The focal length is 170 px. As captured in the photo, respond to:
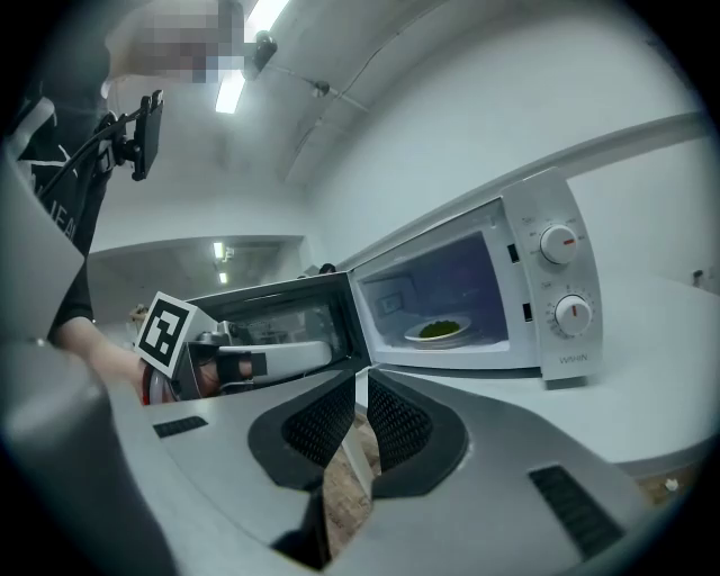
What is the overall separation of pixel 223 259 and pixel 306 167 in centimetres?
301.9

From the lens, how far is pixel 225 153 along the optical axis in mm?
1564

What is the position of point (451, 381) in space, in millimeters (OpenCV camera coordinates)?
(153, 159, 246)

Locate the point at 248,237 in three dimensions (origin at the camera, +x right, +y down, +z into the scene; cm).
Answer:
(-154.0, -68.0, 202.6)

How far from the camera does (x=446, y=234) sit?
0.238 m

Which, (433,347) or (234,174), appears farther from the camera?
(234,174)

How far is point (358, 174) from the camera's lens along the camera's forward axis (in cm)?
179.1

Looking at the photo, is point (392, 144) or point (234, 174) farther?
point (234, 174)

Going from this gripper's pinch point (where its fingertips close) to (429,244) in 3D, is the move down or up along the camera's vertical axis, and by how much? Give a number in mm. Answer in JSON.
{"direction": "up", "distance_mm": 123}

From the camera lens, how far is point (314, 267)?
8.068 feet

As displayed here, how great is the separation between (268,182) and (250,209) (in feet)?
1.989

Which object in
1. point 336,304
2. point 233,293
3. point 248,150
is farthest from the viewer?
point 248,150

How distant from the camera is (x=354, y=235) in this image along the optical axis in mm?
2012

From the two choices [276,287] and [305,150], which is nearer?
[276,287]

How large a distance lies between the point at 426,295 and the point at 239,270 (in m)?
5.008

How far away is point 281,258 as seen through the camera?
3.561 meters

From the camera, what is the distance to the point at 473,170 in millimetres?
989

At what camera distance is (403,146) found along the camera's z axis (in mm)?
1328

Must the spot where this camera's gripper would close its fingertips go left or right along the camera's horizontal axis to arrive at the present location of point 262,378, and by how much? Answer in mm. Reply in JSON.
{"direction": "left", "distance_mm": 78}

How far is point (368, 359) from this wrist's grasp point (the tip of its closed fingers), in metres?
0.307

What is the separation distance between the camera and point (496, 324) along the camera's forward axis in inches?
11.62

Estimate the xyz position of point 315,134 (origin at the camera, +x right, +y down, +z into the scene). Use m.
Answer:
(-0.590, -1.990, 1.725)

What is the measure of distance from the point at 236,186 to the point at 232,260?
2.536 metres

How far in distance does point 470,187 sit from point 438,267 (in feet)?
3.433

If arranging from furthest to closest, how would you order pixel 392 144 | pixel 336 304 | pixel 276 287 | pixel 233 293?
pixel 392 144 → pixel 336 304 → pixel 276 287 → pixel 233 293

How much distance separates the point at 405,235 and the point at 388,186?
535 millimetres

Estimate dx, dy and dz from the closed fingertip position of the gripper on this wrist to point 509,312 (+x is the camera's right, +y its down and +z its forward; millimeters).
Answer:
(212, -19, 84)
